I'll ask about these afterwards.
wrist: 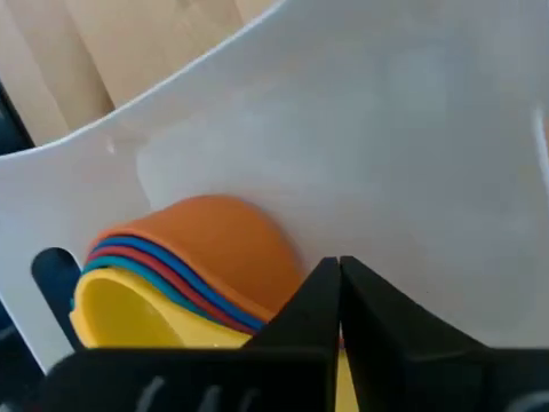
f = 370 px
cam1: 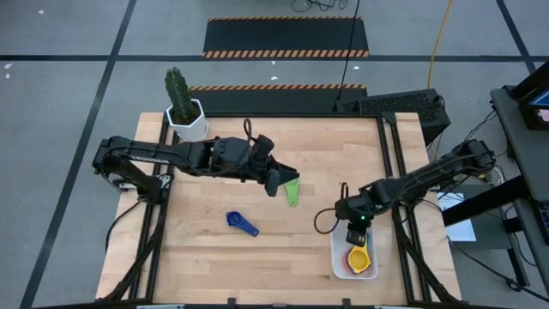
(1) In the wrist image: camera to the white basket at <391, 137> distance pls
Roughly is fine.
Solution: About 13 cm.
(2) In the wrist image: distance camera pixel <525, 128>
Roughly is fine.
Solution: About 11 cm.
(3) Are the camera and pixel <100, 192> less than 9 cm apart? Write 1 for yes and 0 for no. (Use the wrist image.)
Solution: 0
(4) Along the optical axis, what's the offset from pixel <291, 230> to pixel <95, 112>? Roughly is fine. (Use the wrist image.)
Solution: About 5 cm.
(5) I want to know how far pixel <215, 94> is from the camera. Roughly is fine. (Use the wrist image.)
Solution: About 16 cm.
